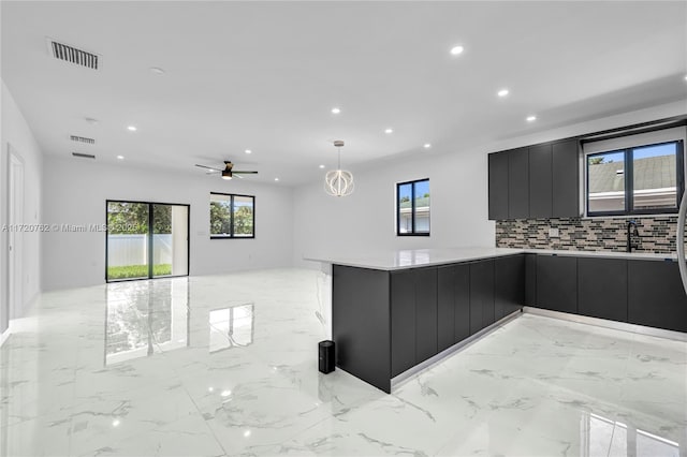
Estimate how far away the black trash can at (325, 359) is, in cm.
269.9
